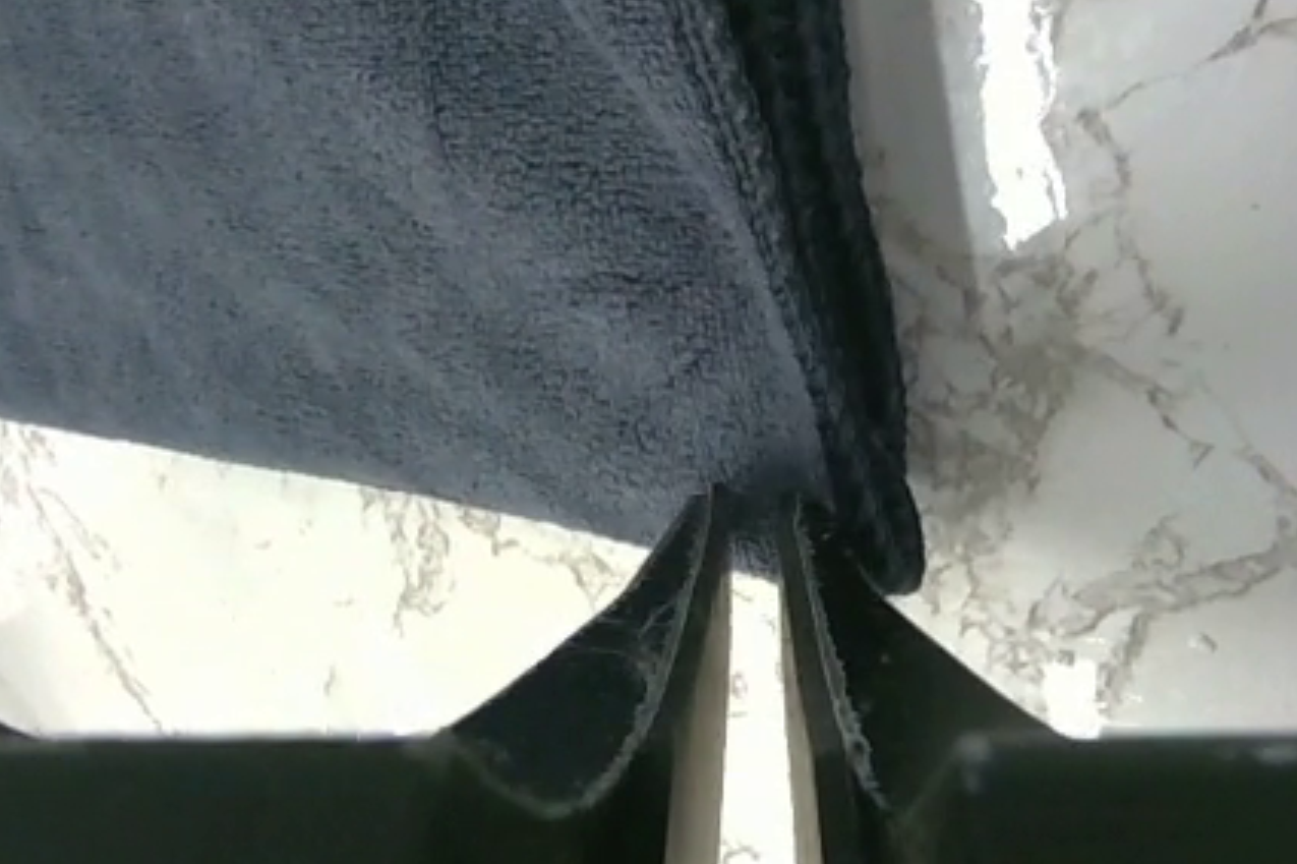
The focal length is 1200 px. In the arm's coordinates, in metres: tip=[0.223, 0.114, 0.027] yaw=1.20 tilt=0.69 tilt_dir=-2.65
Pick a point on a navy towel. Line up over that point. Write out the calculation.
Navy towel: pixel (321, 13)
Spot straight below the gripper: (760, 518)
Error right in the picture ~ -0.075 m
Error up in the picture ~ 0.056 m
Picture right, in the arm's axes = (cos(yaw), sin(yaw)) = (cos(1.20), sin(1.20)) = (0.362, 0.932)
Picture up, in the arm's axes = (-sin(yaw), cos(yaw)) = (-0.932, 0.362)
Move = error right * picture right + error up * picture up = -0.075 * (0.362, 0.932) + 0.056 * (-0.932, 0.362) = (-0.079, -0.050) m
New position = tip + move = (0.223, 0.114) + (-0.079, -0.050) = (0.144, 0.064) m
Length of the move = sqrt((-0.079)**2 + (-0.050)**2) = 0.093 m
Lined up before the move (within 0.02 m)? 0.093 >= 0.02, so no
